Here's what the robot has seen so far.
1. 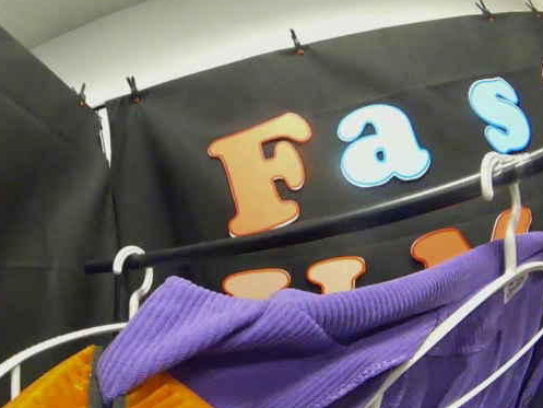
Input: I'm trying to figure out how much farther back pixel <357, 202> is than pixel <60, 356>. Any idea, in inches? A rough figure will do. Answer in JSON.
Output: {"result_in": 12}
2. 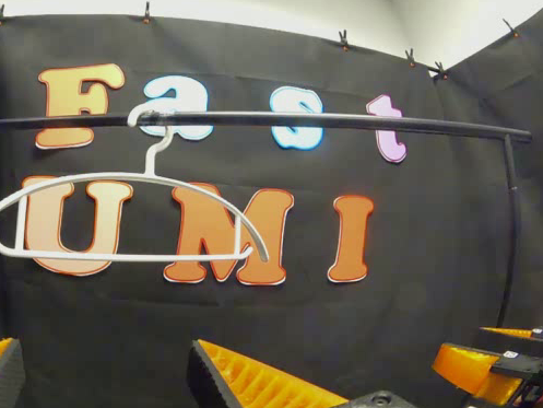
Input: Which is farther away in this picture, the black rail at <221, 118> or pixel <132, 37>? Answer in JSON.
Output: {"result": "pixel <132, 37>"}
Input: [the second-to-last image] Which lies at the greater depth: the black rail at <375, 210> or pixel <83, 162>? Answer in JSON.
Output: {"result": "pixel <83, 162>"}
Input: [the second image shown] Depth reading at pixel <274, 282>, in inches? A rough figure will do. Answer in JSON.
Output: {"result_in": 38}
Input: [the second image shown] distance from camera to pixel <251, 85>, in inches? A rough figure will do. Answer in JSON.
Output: {"result_in": 40}
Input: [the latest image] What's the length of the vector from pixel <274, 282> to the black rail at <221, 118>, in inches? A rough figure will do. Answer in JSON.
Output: {"result_in": 27}
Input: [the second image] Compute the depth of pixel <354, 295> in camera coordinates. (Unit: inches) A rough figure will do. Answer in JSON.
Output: {"result_in": 42}
